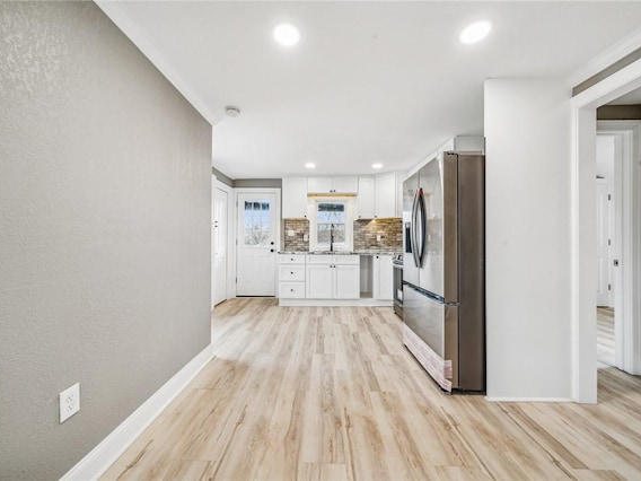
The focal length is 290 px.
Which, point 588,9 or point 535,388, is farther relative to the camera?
point 535,388

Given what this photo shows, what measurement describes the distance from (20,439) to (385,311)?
428 centimetres

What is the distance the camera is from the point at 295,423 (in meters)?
1.74

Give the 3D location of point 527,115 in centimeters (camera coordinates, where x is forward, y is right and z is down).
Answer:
(207, 146, -88)

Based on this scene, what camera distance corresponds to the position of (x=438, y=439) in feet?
5.31

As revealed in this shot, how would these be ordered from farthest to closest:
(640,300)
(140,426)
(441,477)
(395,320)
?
1. (395,320)
2. (640,300)
3. (140,426)
4. (441,477)

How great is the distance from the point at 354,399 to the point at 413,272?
1235 millimetres

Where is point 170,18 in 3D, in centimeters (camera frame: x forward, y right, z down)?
(150, -78, -115)

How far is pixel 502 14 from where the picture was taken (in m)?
1.49

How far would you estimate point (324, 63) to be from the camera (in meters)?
1.91

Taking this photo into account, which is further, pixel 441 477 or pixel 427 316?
pixel 427 316

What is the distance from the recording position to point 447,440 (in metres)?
1.61

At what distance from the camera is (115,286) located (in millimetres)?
1475

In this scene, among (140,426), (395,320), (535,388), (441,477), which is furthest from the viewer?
(395,320)

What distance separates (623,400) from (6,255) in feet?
11.4

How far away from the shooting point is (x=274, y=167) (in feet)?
15.7

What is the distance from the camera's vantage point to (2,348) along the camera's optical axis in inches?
37.9

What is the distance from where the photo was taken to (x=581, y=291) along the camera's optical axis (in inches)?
78.5

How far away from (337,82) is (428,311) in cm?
190

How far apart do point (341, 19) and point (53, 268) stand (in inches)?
69.3

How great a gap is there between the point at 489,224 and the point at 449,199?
1.05ft

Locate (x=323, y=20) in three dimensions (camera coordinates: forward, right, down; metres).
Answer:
(1.53, 0.01, -1.15)

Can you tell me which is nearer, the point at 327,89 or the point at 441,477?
the point at 441,477
